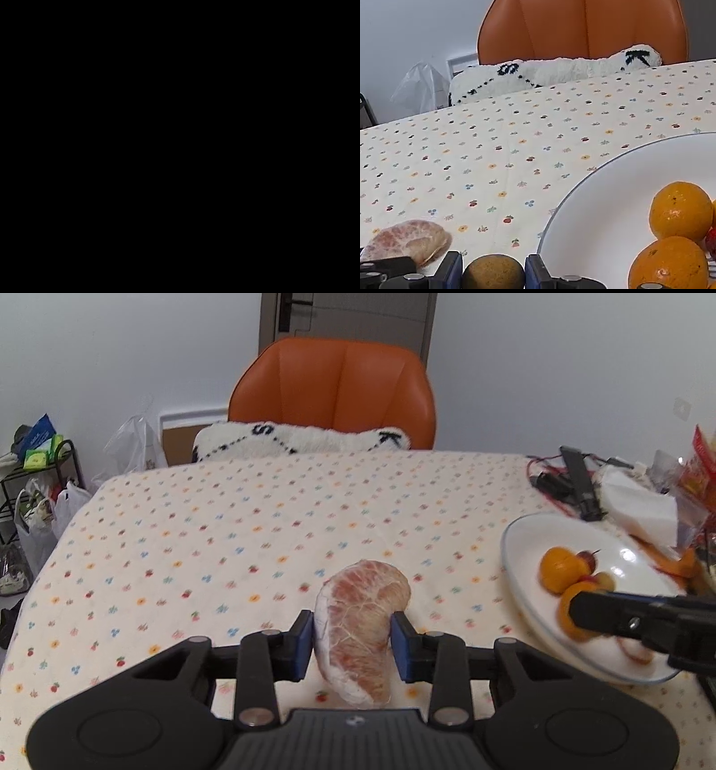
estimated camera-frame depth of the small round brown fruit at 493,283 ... 11.7 cm
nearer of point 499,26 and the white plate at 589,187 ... The white plate at 589,187
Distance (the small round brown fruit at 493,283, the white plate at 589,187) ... 12.3 cm
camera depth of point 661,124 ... 34.9 cm
